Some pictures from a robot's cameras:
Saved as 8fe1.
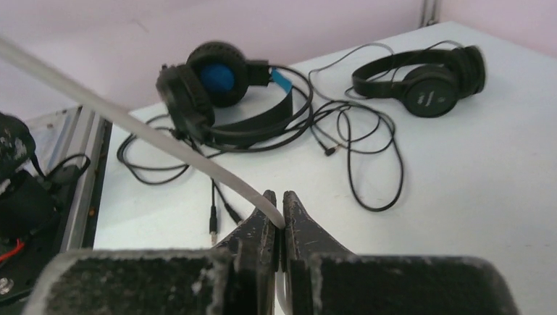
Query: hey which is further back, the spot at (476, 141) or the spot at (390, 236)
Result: the spot at (476, 141)
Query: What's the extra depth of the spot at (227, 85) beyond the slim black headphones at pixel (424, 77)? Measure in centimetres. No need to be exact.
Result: 12 cm
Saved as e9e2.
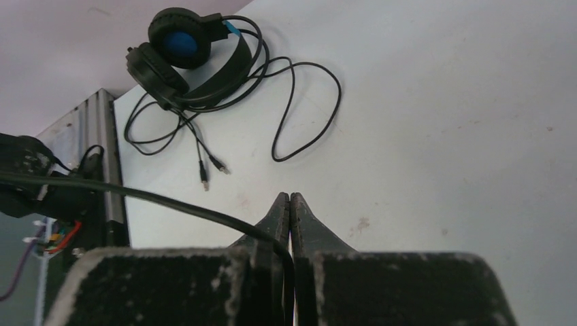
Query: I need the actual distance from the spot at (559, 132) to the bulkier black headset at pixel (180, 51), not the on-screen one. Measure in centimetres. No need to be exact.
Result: 52 cm
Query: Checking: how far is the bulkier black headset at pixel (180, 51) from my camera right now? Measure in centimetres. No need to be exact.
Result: 51 cm
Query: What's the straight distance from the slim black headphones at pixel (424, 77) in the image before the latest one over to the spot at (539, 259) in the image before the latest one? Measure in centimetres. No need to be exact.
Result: 23 cm
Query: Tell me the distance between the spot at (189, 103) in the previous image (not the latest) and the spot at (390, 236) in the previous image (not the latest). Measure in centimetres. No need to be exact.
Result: 29 cm
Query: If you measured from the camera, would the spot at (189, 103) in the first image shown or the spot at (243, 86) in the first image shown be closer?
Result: the spot at (189, 103) in the first image shown
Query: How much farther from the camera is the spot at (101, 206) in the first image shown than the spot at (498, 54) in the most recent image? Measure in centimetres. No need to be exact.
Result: 7 cm
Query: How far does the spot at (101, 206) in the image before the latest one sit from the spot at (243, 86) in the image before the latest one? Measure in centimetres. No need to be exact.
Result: 26 cm
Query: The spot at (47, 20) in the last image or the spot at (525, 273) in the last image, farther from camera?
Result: the spot at (47, 20) in the last image
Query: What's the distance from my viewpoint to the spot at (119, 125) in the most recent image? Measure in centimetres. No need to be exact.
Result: 54 cm
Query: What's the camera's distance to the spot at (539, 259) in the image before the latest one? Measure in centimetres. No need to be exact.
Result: 25 cm
